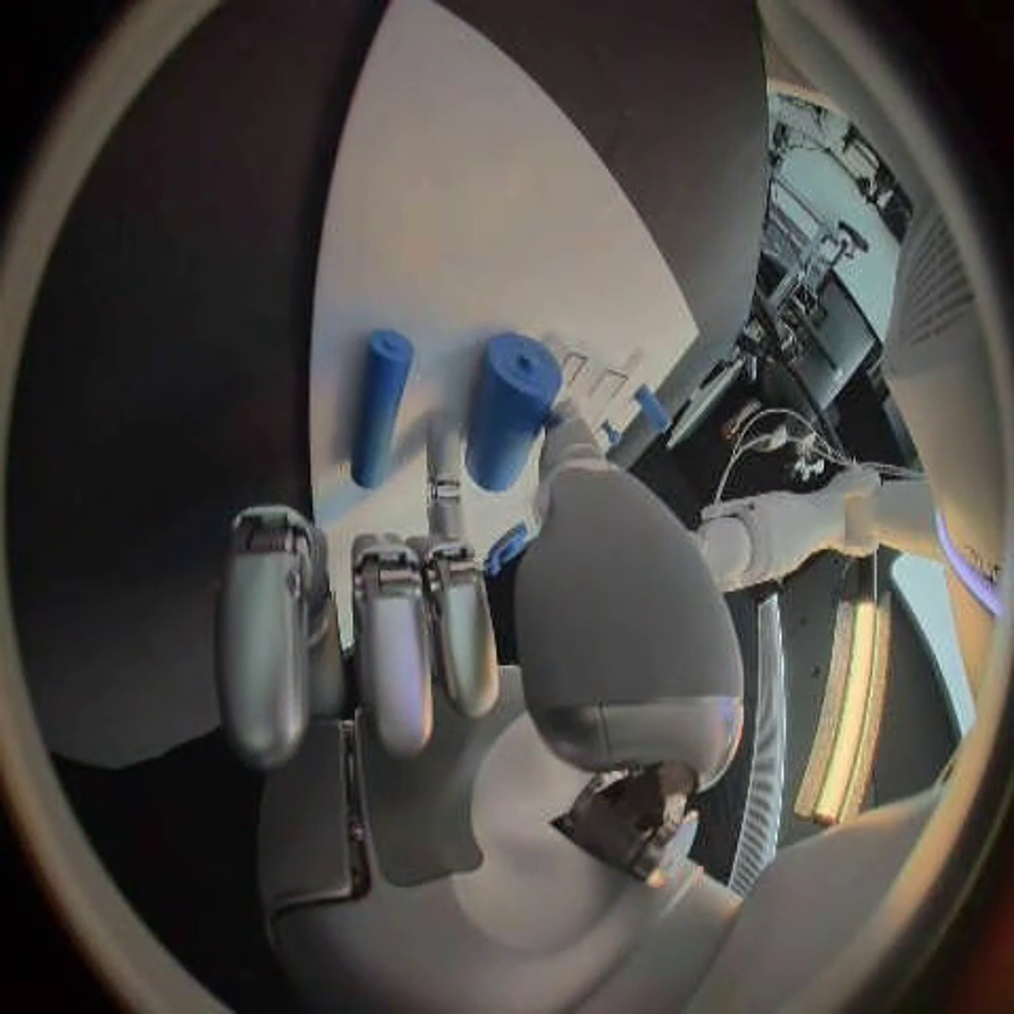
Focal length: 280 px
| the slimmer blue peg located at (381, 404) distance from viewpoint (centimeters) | 8 |
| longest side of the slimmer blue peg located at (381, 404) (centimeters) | 5 |
